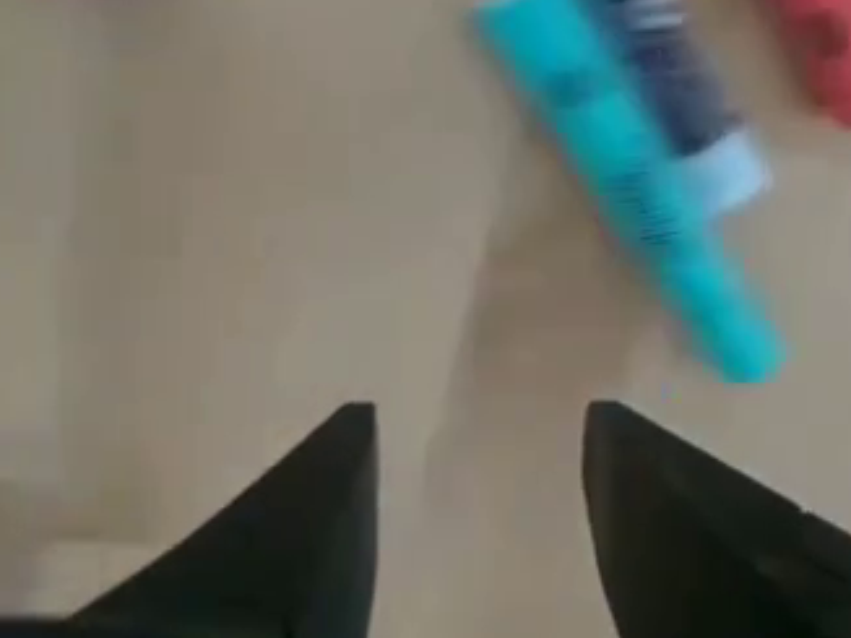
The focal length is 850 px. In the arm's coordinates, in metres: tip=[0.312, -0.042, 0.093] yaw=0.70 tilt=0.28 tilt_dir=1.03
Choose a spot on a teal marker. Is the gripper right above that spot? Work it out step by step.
Teal marker: pixel (542, 37)
Going straight down, the gripper lands at: (330, 290)
Error right in the picture ≈ 0.040 m
Error up in the picture ≈ 0.055 m
Picture right, in the arm's axes = (cos(yaw), sin(yaw)) = (cos(0.70), sin(0.70)) = (0.765, 0.644)
Picture up, in the arm's axes = (-sin(yaw), cos(yaw)) = (-0.644, 0.765)
Move = error right * picture right + error up * picture up = 0.040 * (0.765, 0.644) + 0.055 * (-0.644, 0.765) = (-0.005, 0.068) m
New position = tip + move = (0.312, -0.042) + (-0.005, 0.068) = (0.307, 0.026) m
Distance to move = sqrt((-0.005)^2 + 0.068^2) = 0.068 m
Lined up (within 0.02 m)? 0.068 >= 0.02, so no
